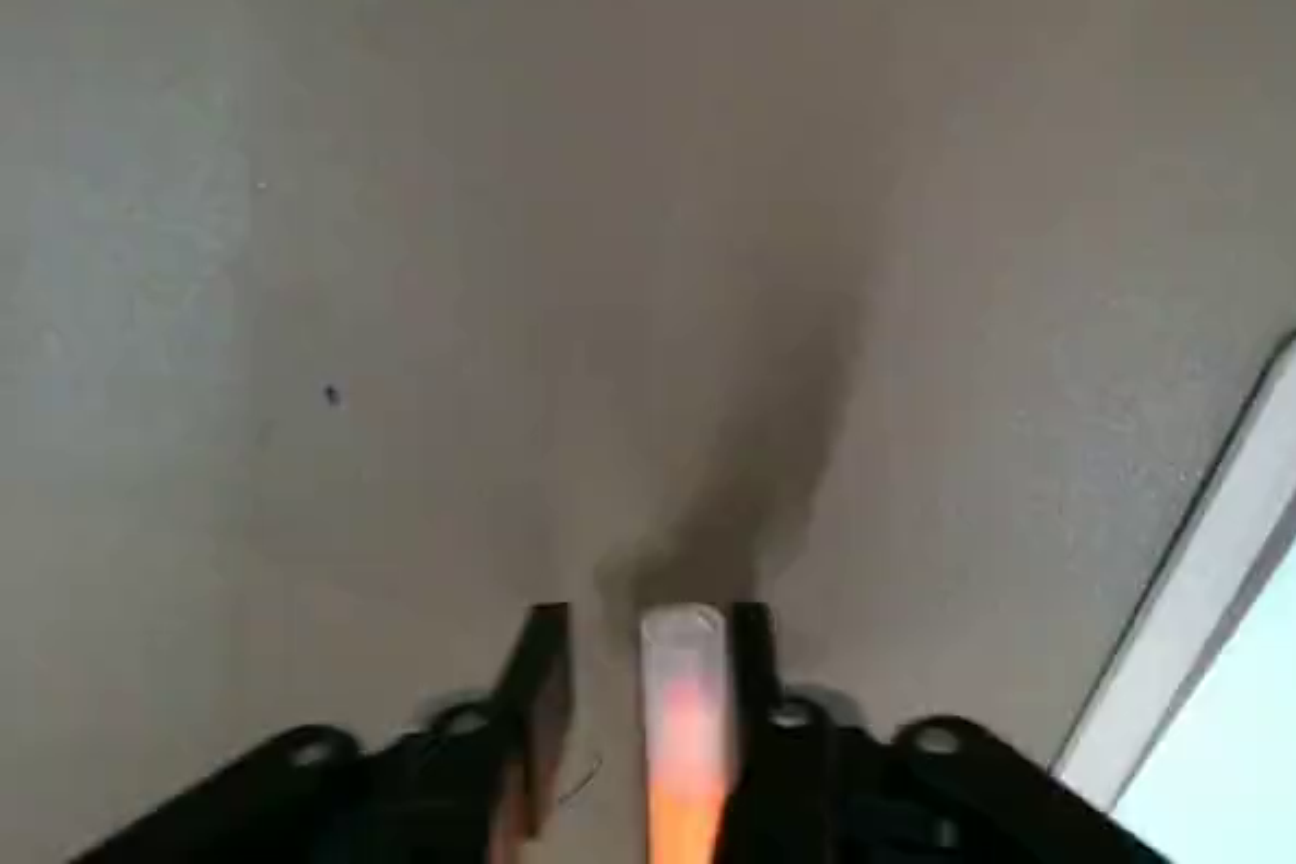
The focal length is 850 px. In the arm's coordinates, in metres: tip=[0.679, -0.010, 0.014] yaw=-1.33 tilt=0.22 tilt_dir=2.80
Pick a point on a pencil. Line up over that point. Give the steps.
Pencil: pixel (688, 736)
Going straight down, the gripper lands at: (662, 612)
Offset right in the image ≈ 0.006 m
Offset up in the image ≈ -0.026 m
Image right, in the arm's axes = (cos(yaw), sin(yaw)) = (cos(-1.33), sin(-1.33)) = (0.238, -0.971)
Image up, in the arm's axes = (-sin(yaw), cos(yaw)) = (0.971, 0.238)
Move = offset right × image right + offset up × image up = 0.006 × (0.238, -0.971) + (-0.026) × (0.971, 0.238) = (-0.024, -0.012) m
New position = tip + move = (0.679, -0.010) + (-0.024, -0.012) = (0.655, -0.022) m
Distance to move = √((-0.024)² + (-0.012)²) = 0.027 m
Lined up to begin with (within 0.02 m)? 0.027 ≥ 0.02, so no
